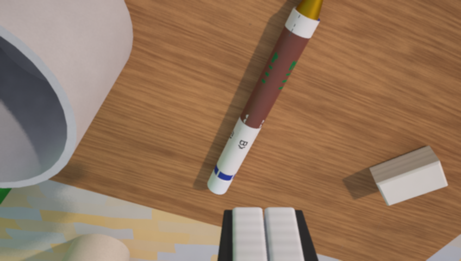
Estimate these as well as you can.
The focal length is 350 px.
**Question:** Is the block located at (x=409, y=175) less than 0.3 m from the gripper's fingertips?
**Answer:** Yep

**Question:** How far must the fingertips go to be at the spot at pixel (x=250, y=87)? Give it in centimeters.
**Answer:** 10.1 cm

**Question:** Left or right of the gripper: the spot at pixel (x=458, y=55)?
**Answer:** Right

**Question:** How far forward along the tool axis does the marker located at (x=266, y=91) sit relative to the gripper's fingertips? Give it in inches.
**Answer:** 3.4 in

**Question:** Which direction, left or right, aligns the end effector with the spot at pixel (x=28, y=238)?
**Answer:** Left

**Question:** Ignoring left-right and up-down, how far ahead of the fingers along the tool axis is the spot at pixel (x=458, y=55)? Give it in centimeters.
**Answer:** 9.8 cm

